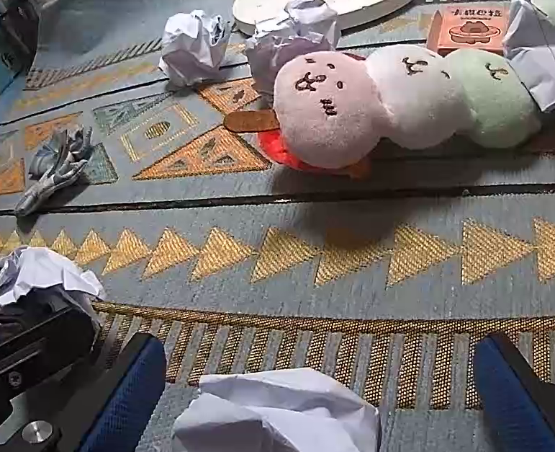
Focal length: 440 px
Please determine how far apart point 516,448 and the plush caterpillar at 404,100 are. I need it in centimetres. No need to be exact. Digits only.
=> 11
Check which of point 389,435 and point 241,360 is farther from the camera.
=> point 241,360
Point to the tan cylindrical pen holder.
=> Can't see any tan cylindrical pen holder.
